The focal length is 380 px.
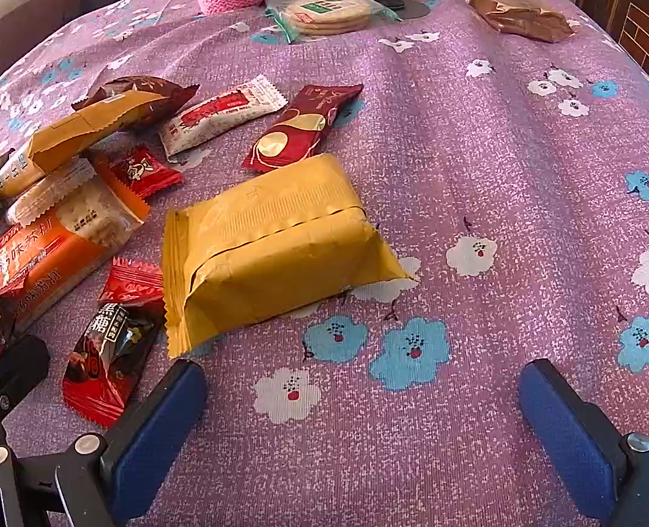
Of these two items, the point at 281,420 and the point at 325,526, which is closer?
the point at 325,526

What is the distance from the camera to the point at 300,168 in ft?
0.438

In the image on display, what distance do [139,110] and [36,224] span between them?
0.077 metres

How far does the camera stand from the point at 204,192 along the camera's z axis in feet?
0.553

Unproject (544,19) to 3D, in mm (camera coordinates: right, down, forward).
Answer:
(185, -212, 233)

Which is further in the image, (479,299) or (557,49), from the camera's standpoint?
(557,49)

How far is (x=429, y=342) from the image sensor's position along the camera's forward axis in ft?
0.383

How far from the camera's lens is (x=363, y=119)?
0.597ft

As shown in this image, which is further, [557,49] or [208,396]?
[557,49]

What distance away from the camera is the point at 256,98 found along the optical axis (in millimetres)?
201

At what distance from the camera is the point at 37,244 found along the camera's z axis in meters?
0.135

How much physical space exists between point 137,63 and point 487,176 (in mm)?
295

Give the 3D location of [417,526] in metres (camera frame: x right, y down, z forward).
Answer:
(0.023, 0.072, 0.082)

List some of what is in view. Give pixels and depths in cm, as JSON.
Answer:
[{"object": "brown bag", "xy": [519, 12], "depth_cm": 23.3}, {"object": "round cracker pack", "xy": [330, 12], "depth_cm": 26.5}, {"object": "plump yellow pack", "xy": [271, 232], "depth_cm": 11.4}]

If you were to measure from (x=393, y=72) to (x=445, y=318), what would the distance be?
0.163 m

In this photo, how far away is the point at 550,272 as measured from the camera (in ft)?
0.395

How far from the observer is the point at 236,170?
0.177 m

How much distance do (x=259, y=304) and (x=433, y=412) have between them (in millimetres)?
64
